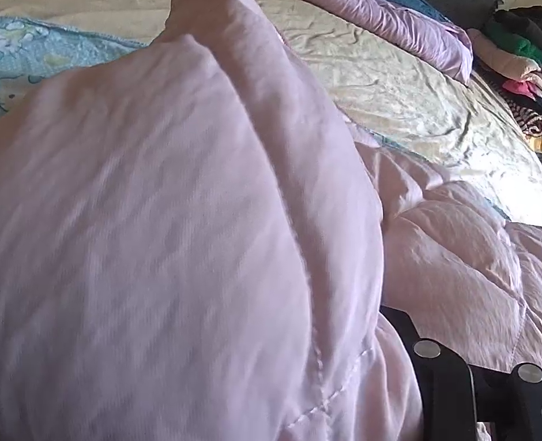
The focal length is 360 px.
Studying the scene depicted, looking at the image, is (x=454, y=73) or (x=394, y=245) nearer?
(x=394, y=245)

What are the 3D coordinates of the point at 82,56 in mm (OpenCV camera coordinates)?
(-220, -183, 335)

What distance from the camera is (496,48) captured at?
1.311m

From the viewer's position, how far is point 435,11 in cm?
98.7

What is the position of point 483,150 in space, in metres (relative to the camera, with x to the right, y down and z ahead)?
(0.462, -0.147, 0.663)

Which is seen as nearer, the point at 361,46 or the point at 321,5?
the point at 361,46

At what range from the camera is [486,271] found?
0.456 feet

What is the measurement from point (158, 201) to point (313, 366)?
0.144 feet

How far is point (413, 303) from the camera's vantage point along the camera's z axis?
0.125m

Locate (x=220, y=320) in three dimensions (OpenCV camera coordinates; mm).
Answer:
(-9, 18, 61)

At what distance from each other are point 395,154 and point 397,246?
68mm

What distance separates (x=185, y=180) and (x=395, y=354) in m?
0.057

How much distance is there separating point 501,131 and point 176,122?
106.3 cm

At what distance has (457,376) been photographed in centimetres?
6.6

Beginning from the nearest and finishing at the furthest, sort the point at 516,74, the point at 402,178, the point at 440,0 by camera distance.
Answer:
the point at 402,178, the point at 516,74, the point at 440,0

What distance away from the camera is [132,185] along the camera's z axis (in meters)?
0.067

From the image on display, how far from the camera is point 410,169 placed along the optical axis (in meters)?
0.180

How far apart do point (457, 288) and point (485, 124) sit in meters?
0.885

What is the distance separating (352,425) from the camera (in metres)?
0.060

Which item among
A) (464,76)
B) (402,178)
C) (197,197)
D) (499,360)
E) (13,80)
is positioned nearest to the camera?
(197,197)

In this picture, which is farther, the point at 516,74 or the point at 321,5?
the point at 516,74

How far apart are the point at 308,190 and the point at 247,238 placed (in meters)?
0.019

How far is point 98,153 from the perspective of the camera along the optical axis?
0.068 meters
